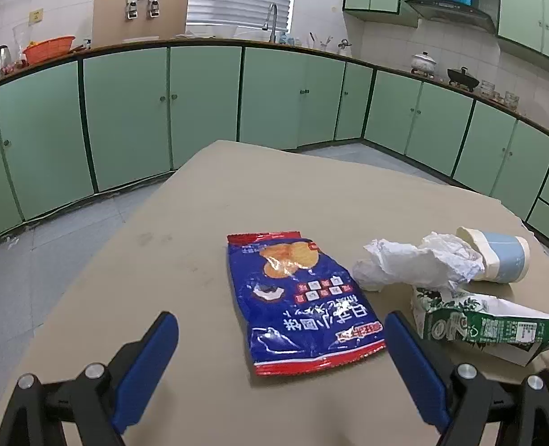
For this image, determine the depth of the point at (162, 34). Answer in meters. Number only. 1.19
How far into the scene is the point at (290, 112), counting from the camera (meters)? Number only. 1.80
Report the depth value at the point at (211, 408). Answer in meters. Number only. 0.12
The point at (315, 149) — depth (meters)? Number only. 2.15
